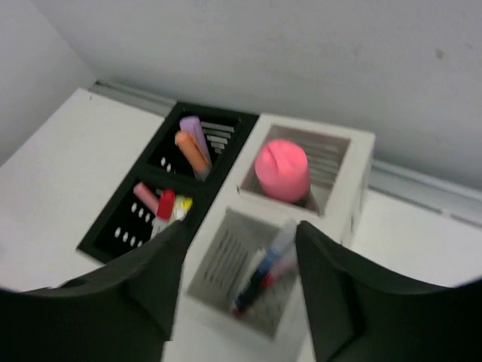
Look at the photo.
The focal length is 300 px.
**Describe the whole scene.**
A black container and a white container stand side by side on a white surface in front of a grey wall. Both are divided into sections holding small items, including marker-like sticks and a rounded pink object. Dark gripper fingers reach in from the bottom of the view.

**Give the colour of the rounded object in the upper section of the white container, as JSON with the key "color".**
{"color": "pink"}

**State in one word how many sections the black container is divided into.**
Two

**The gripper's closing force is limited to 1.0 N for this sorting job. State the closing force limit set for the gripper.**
The gripper's closing force is limited to 1.0 N.

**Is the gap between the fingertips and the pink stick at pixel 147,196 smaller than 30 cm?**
yes

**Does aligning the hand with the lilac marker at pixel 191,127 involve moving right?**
no

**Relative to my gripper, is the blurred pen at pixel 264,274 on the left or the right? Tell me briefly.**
Right, no doubt.

